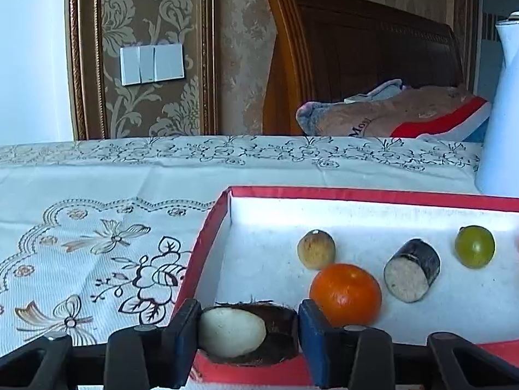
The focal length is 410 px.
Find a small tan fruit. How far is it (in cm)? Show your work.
Pixel: (315, 249)
Edges: (299, 259), (333, 240)
Size in pixels = sqrt((333 - 299)**2 + (259 - 240)**2) = 39 px
Real size ~ 2.8 cm
Distance = focal length * real size / size in pixels = 410 * 2.8 / 39 = 29.4 cm
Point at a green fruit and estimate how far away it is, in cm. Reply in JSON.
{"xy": [475, 247], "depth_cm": 28.1}
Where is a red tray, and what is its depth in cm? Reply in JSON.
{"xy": [385, 197], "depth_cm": 35.1}
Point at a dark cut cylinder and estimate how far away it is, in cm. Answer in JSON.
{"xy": [412, 271], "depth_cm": 24.9}
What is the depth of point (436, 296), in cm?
26.5
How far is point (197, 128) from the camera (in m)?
1.090
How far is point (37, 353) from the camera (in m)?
0.086
